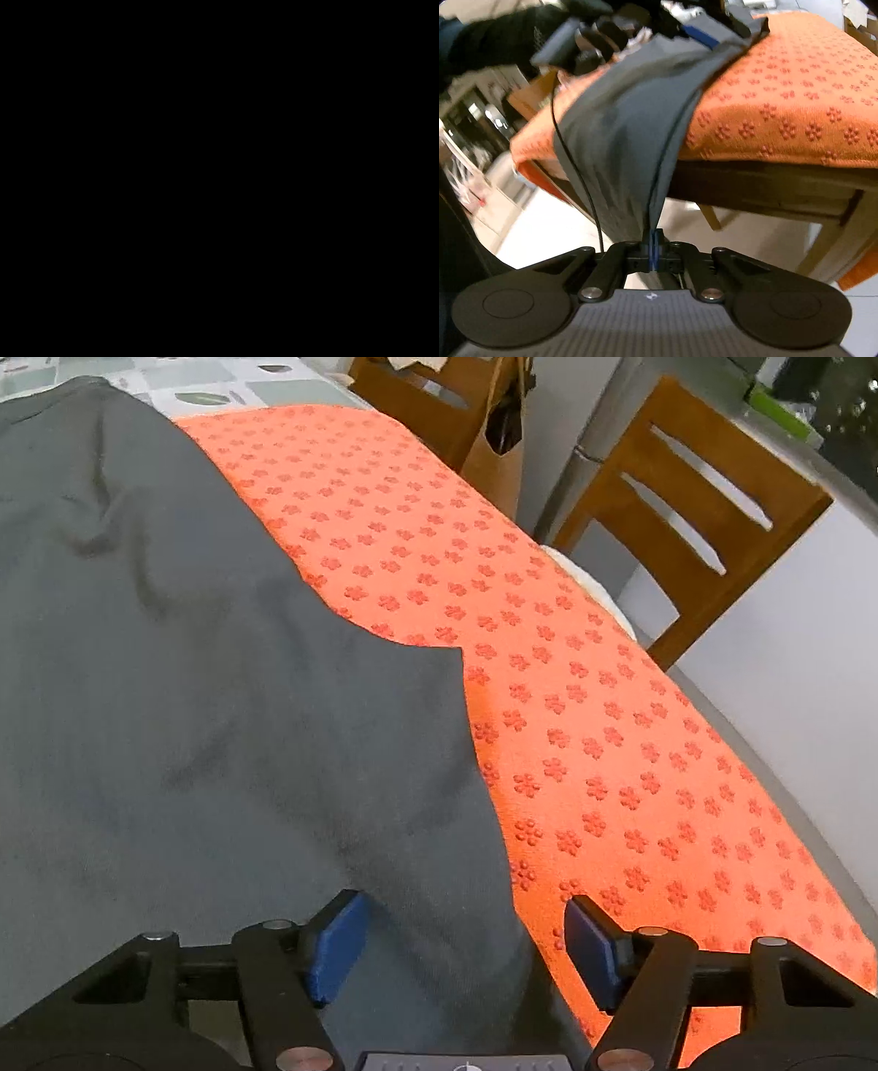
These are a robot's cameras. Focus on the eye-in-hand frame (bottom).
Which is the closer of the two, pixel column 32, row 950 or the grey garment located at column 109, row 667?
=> Pixel column 32, row 950.
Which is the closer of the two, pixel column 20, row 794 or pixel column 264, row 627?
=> Pixel column 20, row 794.
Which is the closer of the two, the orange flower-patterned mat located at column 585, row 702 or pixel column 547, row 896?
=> Pixel column 547, row 896.
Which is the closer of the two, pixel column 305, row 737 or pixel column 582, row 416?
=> Pixel column 305, row 737.
